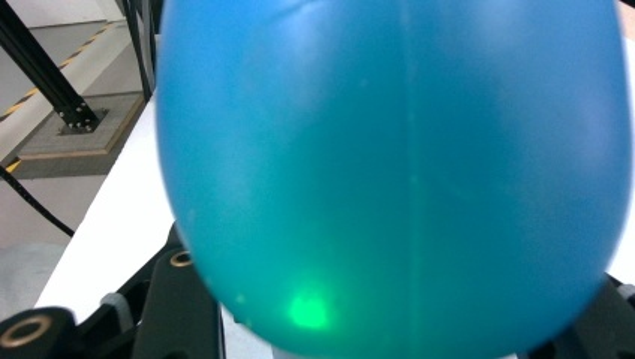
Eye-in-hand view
Please give distance of the spot at pixel 156,340 from the spot at pixel 32,165. Use metres. Answer: The actual distance between the spot at pixel 156,340 and the spot at pixel 32,165 is close to 1.88 m.
Please give distance of the spot at pixel 32,80 from the spot at pixel 149,59. Use metres. Answer: The actual distance between the spot at pixel 32,80 and the spot at pixel 149,59 is close to 1.43 m.
Please give distance of the spot at pixel 45,153 from the spot at pixel 146,114. Use metres. Answer: The actual distance between the spot at pixel 45,153 and the spot at pixel 146,114 is close to 1.52 m.
At what distance from the camera does the spot at pixel 32,80 appear in metres? Answer: The camera is separated from the spot at pixel 32,80 by 1.33 m.
is the spot at pixel 156,340 nearer to camera compared to the spot at pixel 32,165 Answer: Yes
Work out how much farther the spot at pixel 45,153 lies from the camera than the spot at pixel 146,114 does. Use metres. Answer: Relative to the spot at pixel 146,114, the spot at pixel 45,153 is further back by 1.11 m.
